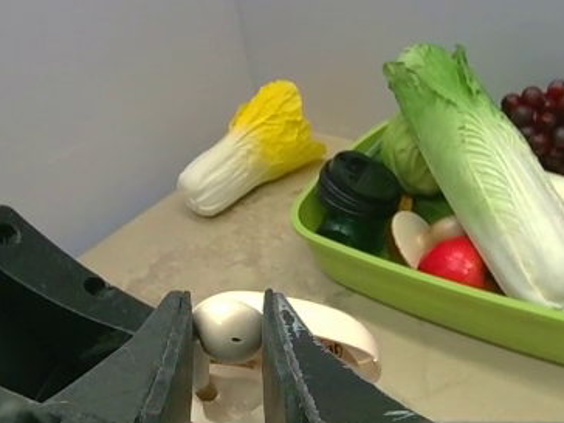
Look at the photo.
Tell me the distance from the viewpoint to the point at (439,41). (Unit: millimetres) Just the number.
734
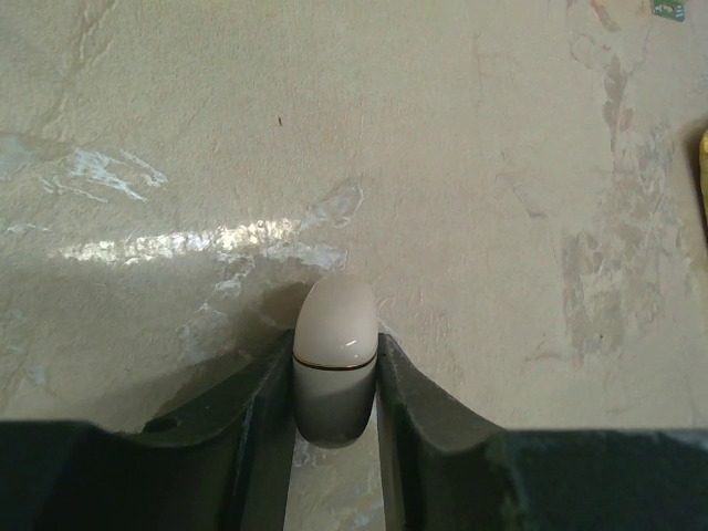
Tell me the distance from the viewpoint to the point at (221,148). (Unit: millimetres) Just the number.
141
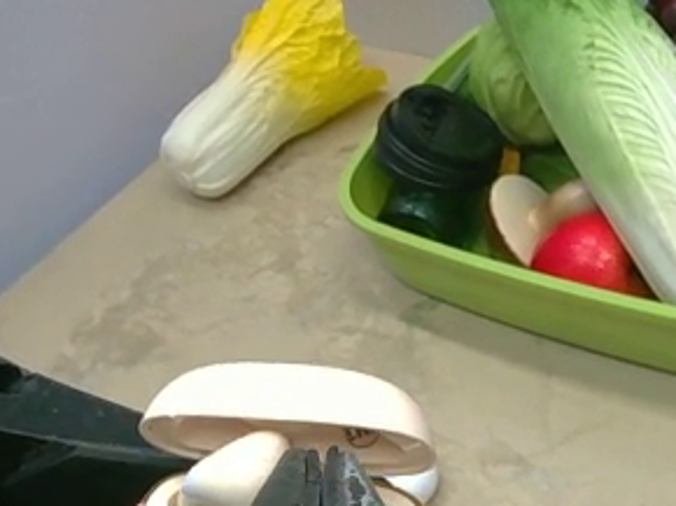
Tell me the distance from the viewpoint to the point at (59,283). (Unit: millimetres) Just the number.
774
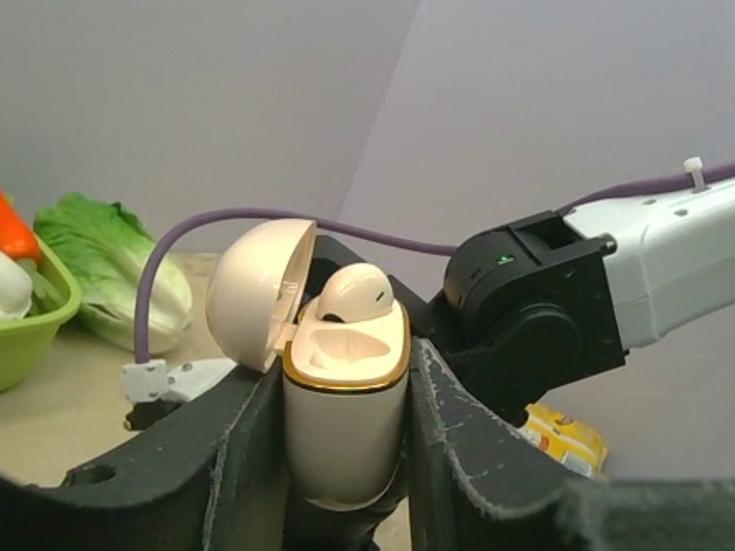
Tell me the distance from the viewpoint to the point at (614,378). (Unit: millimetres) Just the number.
787
